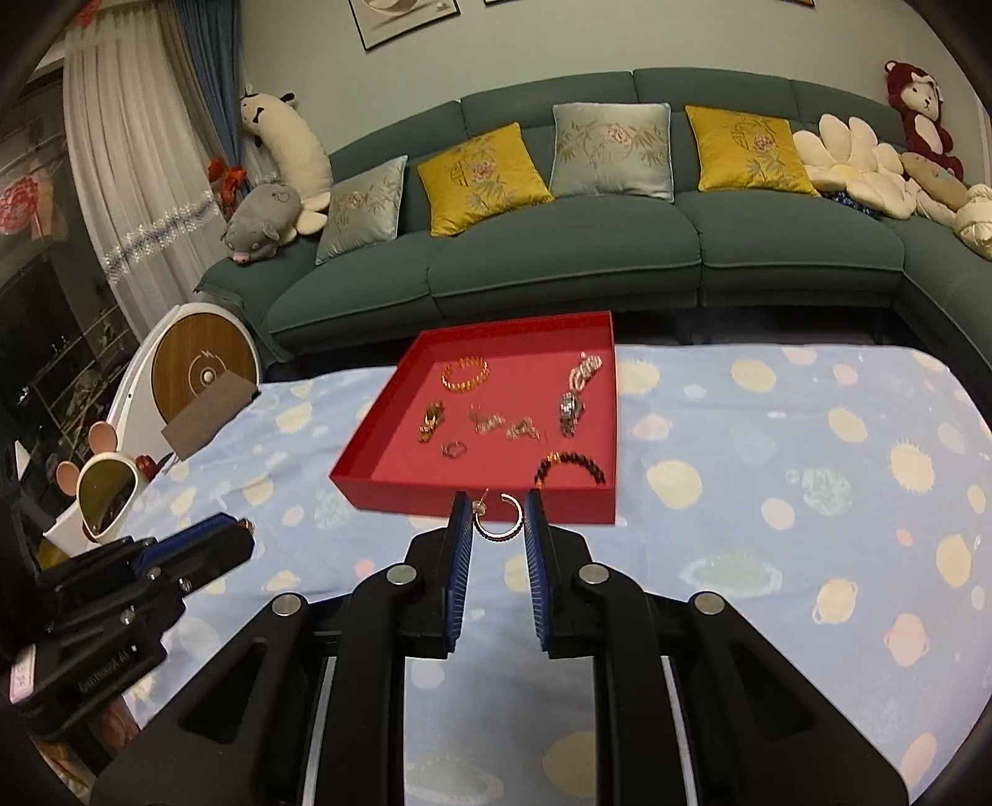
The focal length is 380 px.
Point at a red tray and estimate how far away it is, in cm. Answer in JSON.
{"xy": [387, 440], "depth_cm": 39.6}
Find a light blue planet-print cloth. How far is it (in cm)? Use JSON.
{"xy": [814, 485], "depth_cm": 21.9}
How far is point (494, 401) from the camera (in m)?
0.411
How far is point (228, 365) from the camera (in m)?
1.096
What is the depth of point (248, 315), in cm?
118.5
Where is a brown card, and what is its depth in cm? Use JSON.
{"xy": [215, 407], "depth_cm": 57.3}
